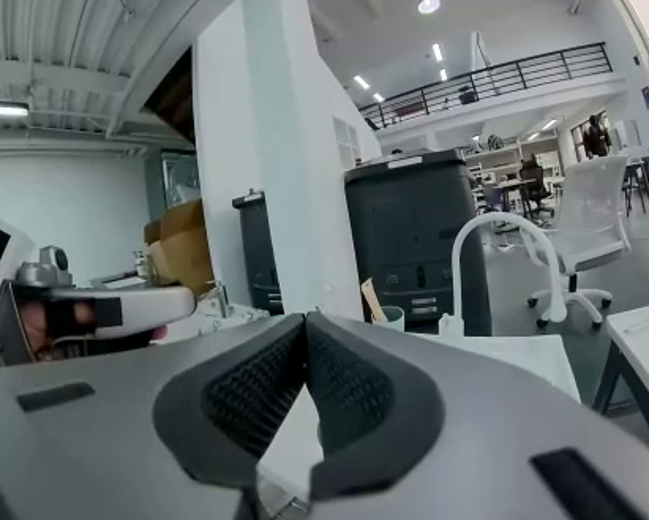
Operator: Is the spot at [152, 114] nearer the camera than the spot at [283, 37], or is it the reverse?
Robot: The spot at [283, 37] is closest.
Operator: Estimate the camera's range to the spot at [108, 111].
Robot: Around 195 cm.
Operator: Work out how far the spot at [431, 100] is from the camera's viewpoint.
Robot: 477 cm or so.
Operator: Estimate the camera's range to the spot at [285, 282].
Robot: Its depth is about 86 cm.
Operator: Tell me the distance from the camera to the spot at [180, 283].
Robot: That's 146 cm.
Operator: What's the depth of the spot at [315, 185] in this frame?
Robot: The camera is 72 cm from the spot at [315, 185].
